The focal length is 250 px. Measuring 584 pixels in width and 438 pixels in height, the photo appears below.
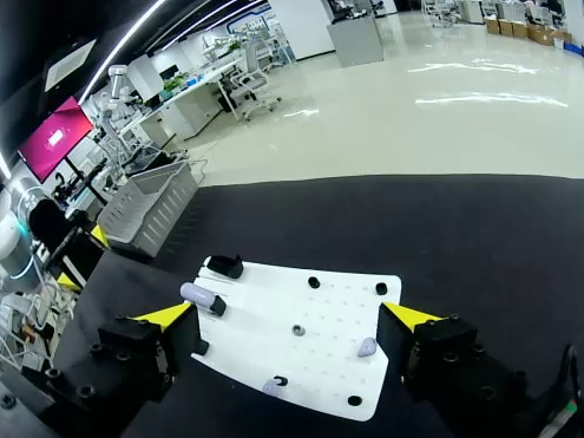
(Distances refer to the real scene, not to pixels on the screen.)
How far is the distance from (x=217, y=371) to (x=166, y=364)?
239 mm

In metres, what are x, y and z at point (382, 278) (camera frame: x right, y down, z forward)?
(0.101, 0.066, 0.260)

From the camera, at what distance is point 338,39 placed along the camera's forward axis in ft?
9.679

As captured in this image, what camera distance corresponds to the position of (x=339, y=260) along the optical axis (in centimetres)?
30.5

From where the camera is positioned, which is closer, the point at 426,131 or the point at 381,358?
the point at 381,358

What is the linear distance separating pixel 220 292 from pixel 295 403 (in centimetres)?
19.0

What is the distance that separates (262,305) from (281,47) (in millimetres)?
5755

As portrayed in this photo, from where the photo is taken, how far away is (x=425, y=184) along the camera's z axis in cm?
32.5

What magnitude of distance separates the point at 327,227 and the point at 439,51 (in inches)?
164.26

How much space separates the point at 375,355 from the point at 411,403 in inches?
2.49

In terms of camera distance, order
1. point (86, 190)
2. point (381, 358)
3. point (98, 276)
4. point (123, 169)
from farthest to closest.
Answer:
1. point (123, 169)
2. point (86, 190)
3. point (98, 276)
4. point (381, 358)

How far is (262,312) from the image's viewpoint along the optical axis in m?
0.291

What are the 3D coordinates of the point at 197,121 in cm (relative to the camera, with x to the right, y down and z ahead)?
(-152.5, -158.0, 361.4)

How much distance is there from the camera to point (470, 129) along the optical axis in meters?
1.429

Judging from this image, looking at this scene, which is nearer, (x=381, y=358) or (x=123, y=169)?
(x=381, y=358)

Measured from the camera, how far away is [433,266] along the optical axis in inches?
9.69

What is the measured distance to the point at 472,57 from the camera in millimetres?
2285

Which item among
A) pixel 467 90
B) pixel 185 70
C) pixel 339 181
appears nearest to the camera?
pixel 339 181

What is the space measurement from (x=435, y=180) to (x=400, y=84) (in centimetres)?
264.1

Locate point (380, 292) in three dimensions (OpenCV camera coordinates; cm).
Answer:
(9.4, 7.8, 24.7)

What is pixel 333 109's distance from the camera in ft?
7.877

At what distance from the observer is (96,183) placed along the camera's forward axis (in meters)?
1.530

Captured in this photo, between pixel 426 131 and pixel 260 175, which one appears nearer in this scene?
pixel 426 131
